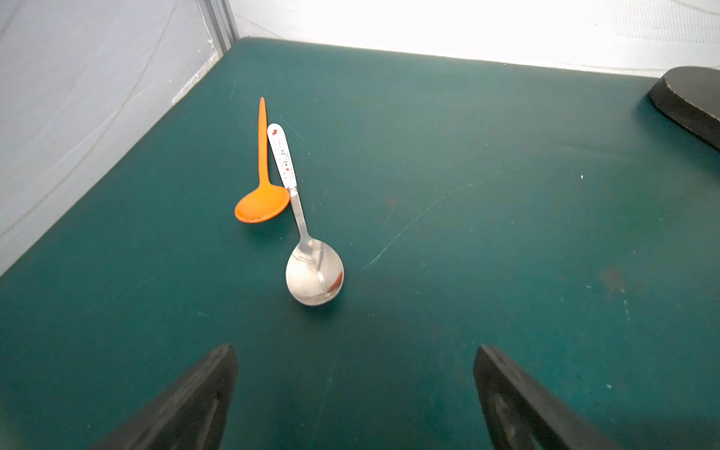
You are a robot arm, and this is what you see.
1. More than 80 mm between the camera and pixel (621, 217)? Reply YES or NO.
YES
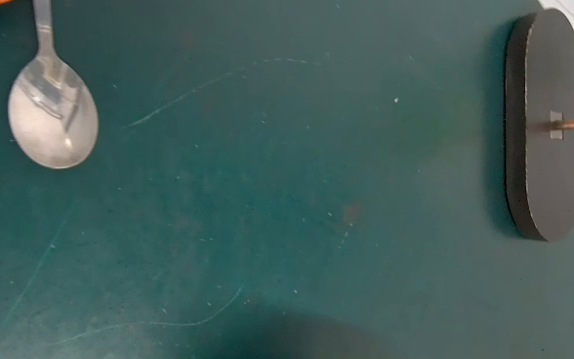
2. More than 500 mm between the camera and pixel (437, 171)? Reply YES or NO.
NO
